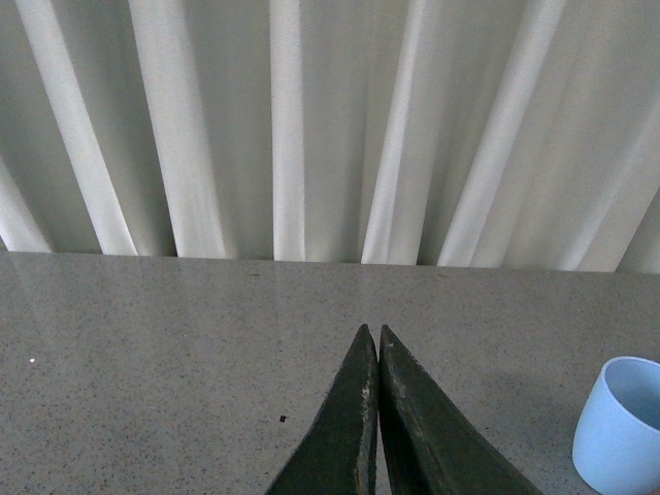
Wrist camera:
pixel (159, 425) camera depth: 0.389 m
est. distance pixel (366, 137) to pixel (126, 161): 0.327 m
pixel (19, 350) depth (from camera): 0.471 m
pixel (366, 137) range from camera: 0.542 m
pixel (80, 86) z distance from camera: 0.480 m
